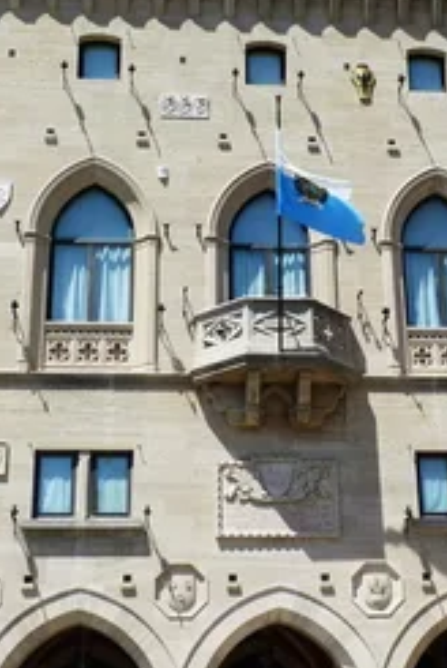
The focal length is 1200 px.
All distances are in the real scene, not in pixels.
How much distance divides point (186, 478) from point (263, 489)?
154cm

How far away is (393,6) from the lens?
2808cm

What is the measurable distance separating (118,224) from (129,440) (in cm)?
494

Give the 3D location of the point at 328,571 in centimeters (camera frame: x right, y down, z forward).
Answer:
(207, 466, 2377)

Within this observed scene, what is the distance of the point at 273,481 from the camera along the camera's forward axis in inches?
957

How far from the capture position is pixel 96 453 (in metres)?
24.4

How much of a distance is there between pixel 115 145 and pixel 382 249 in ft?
20.8

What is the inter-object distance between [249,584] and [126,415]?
418 centimetres

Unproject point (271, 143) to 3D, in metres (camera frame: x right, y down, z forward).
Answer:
(1.07, -4.29, 26.82)

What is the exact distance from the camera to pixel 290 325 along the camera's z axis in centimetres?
2412

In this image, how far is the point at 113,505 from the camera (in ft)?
79.1

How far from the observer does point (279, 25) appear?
27.9 meters

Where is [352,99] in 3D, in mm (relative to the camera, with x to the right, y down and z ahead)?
(2982, -5407, 27403)

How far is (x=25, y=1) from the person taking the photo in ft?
90.5

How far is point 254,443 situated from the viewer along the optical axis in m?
24.6

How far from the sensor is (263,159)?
2665cm

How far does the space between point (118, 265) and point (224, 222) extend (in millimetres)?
2494

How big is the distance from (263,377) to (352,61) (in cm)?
843
